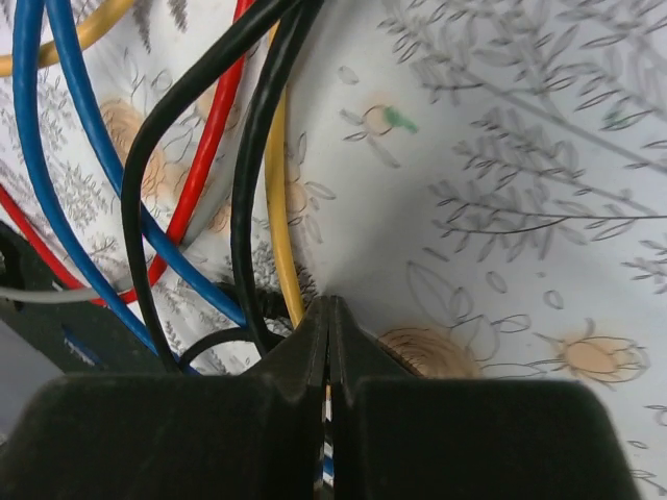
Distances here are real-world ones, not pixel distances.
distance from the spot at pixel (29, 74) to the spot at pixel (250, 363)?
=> 5.6 inches
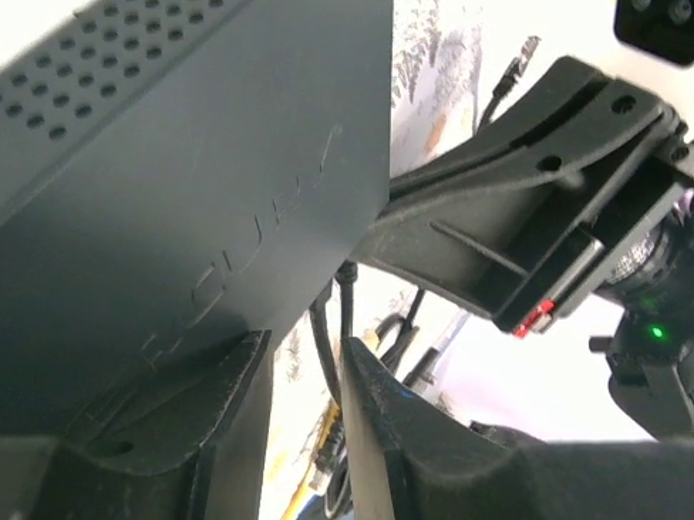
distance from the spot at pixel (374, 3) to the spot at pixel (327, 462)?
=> 11.0 inches
